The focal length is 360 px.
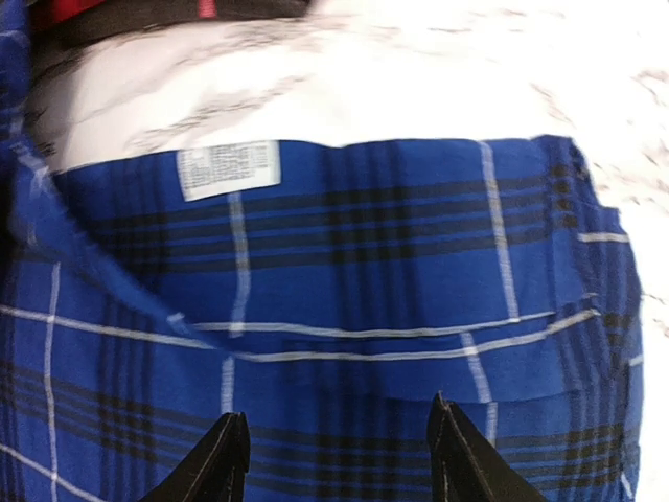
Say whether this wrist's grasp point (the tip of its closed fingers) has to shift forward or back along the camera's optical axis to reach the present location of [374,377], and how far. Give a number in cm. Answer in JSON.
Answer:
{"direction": "forward", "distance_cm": 6.0}

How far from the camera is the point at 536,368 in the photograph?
0.145m

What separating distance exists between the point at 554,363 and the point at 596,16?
27.5cm

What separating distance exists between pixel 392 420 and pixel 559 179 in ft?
0.489

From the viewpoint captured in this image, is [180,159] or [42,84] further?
[42,84]

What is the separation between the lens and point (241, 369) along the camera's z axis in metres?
0.160

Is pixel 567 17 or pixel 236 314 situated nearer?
pixel 236 314

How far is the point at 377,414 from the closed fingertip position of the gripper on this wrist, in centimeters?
6.5

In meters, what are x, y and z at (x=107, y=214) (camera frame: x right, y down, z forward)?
(-0.130, -0.020, 0.187)

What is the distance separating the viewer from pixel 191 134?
19.7 centimetres

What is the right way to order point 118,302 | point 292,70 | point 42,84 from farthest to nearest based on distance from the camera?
point 42,84, point 292,70, point 118,302

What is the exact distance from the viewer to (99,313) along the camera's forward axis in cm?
17.5

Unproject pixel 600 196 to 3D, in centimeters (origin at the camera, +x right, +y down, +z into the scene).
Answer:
(15.8, -3.0, 16.4)

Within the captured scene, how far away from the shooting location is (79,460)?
6.02 inches

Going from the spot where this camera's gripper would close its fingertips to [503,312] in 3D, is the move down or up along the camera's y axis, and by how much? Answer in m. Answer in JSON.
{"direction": "up", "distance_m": 0.022}

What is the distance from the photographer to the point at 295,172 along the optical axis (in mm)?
171

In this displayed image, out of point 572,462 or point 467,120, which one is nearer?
point 572,462

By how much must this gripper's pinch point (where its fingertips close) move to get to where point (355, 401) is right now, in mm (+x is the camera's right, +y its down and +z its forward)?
(12, 17, 59)

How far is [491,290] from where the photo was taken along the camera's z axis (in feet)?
0.511

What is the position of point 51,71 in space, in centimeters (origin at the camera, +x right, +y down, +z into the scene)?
(-25.1, -16.1, 23.5)

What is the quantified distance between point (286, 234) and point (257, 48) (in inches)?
5.16

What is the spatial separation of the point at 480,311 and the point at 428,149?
0.268 ft

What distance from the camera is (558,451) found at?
133mm

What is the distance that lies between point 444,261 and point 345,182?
6.0 cm

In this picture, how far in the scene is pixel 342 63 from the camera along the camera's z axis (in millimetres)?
198

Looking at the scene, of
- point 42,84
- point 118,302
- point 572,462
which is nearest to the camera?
point 572,462

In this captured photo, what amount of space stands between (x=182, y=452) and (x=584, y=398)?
20.4 cm
